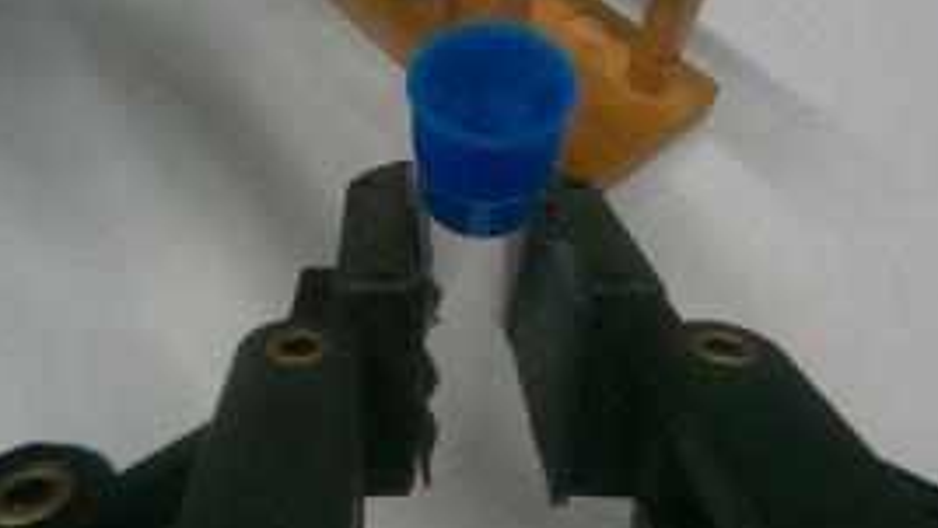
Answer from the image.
Q1. Need depth of the blue cap at column 491, row 78 from the camera. Use inches. Just the number.
A1. 2.7

Q2. How far should the jaws open to grab the blue cap at column 491, row 78, in inches? Just the number.
A2. 0.5

